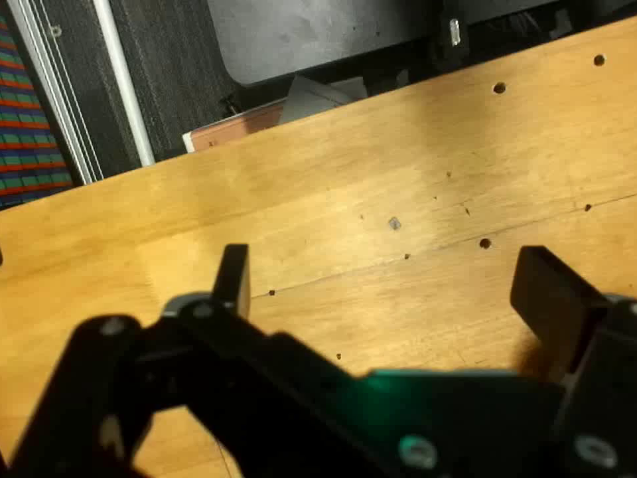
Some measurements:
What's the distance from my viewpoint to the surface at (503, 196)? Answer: 46 cm.
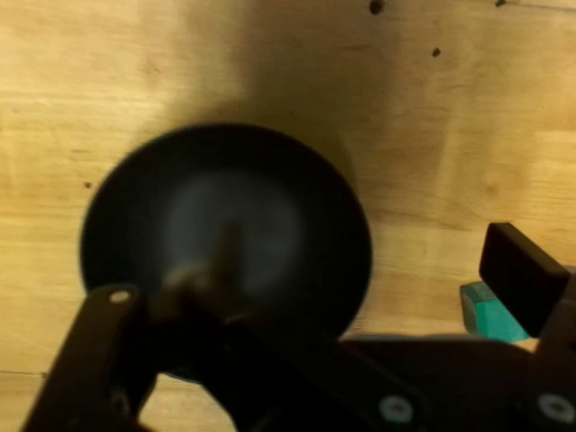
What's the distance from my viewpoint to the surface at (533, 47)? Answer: 29 cm.
